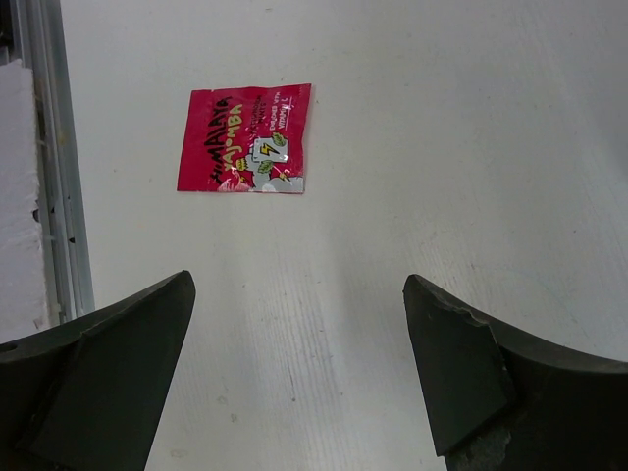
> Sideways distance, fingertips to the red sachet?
Left 5.2 centimeters.
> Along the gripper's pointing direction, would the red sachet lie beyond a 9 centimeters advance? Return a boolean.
True
